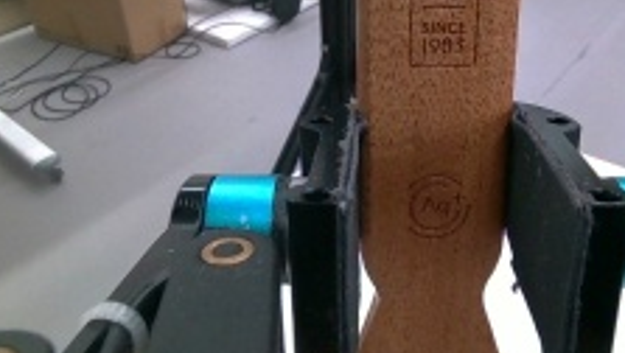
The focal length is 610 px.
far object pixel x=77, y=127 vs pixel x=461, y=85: pixel x=77, y=127
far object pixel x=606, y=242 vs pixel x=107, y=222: pixel x=107, y=222
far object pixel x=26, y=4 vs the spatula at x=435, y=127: pixel x=26, y=4
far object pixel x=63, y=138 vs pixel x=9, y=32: pixel x=9, y=32
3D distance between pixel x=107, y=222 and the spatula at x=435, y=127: 1.56 metres
